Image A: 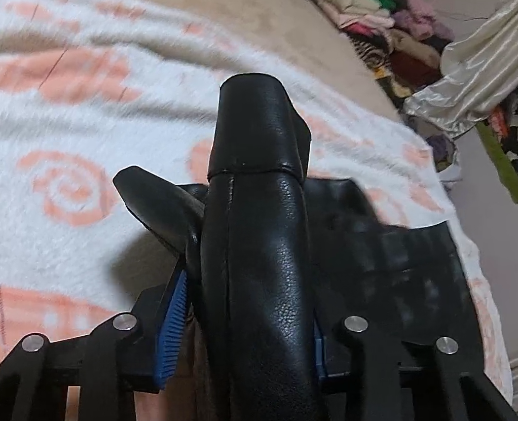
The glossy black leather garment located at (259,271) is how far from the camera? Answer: About 83 millimetres from the camera.
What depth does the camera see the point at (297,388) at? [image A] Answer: I'd say 67 millimetres.
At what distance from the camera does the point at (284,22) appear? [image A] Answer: Depth: 777 millimetres.
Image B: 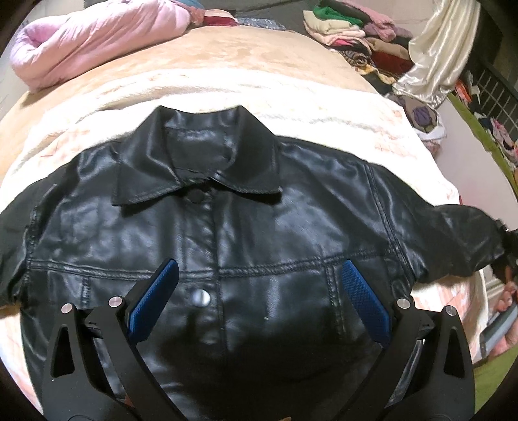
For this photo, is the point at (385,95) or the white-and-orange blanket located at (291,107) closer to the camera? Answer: Should be the white-and-orange blanket located at (291,107).
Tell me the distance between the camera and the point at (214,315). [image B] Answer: 138 millimetres or so.
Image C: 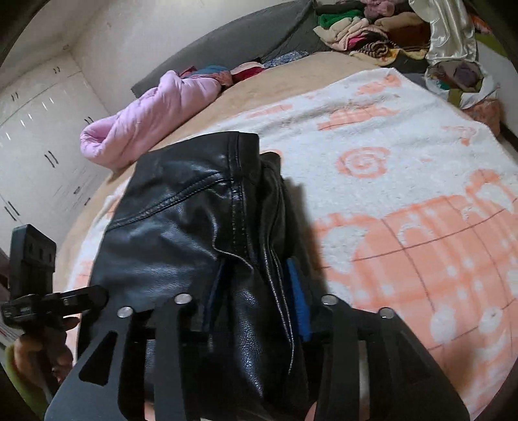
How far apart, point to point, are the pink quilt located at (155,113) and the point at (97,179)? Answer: It's about 1832 millimetres.
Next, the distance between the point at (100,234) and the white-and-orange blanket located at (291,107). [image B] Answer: It's about 352 millimetres.
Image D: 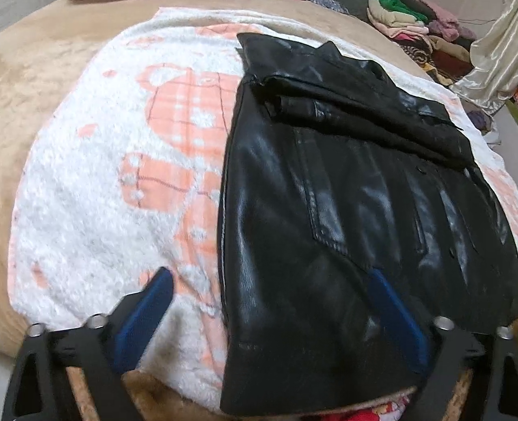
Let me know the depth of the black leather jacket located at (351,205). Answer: Approximately 194 millimetres.
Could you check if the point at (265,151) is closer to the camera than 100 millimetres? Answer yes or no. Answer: no
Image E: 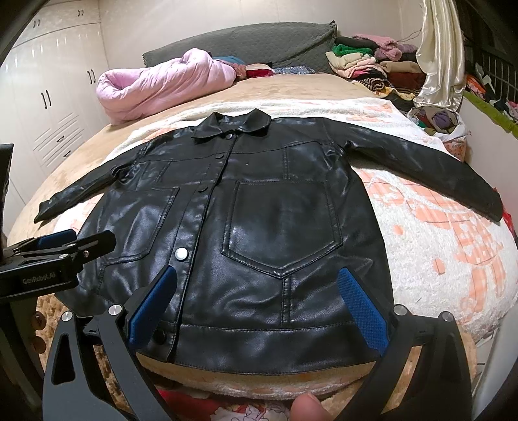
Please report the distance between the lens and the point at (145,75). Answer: Maybe 776 millimetres.
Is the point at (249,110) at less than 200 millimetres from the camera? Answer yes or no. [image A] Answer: yes
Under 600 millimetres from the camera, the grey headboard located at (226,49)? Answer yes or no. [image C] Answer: no
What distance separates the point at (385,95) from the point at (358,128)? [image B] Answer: Somewhere around 1293 millimetres.
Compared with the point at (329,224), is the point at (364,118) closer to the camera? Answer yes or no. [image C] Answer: no
